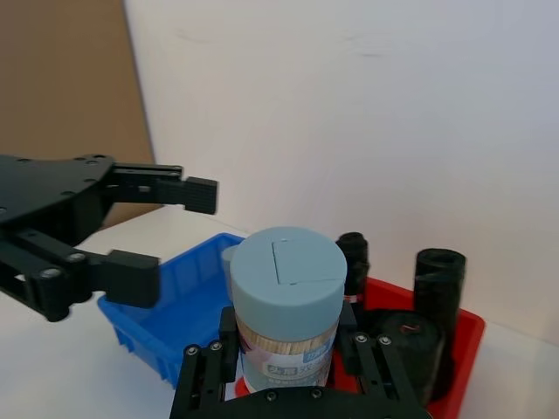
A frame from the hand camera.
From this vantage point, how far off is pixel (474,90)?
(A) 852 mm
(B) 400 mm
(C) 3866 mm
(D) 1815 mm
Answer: (B)
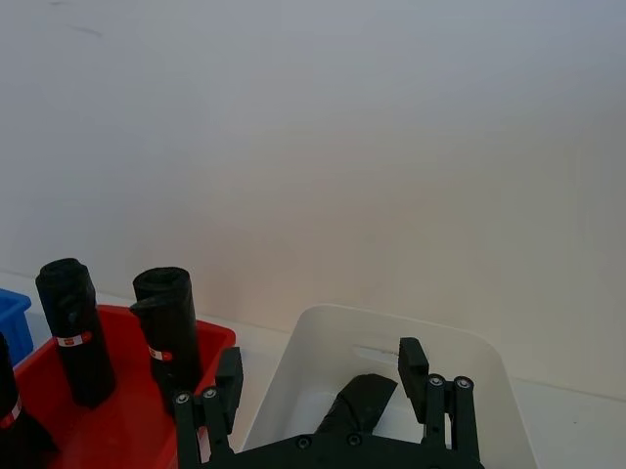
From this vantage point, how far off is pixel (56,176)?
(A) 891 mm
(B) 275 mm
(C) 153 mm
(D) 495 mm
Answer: (D)
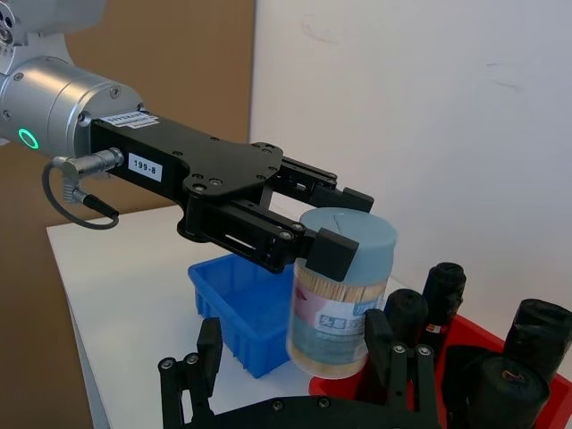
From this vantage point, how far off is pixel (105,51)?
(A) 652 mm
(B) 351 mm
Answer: (A)
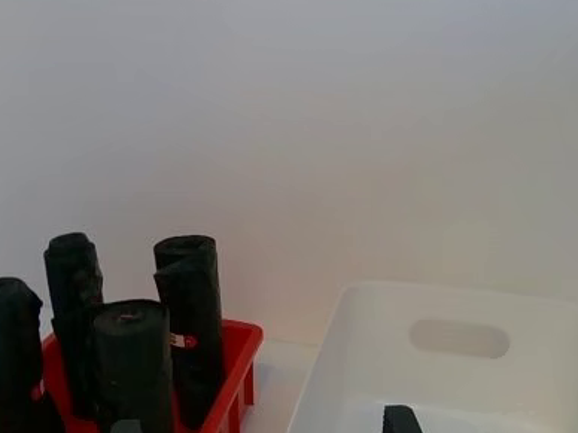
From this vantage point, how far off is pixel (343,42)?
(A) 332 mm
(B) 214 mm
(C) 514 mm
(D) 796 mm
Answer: (C)
